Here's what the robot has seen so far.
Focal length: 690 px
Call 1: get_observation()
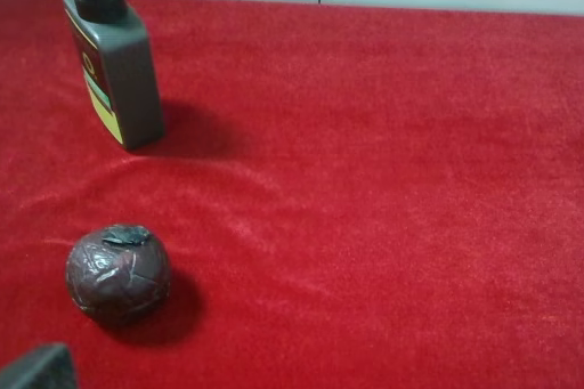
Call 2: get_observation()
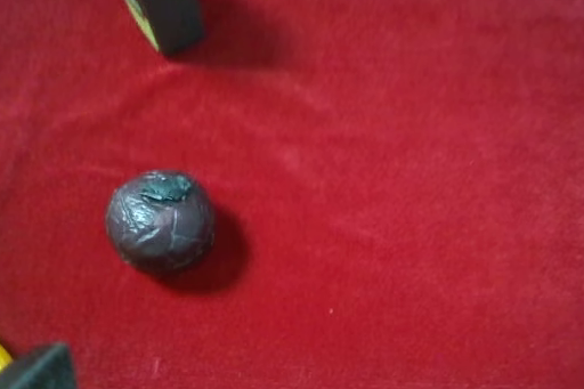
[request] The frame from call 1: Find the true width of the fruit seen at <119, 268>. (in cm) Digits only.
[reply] 5.6
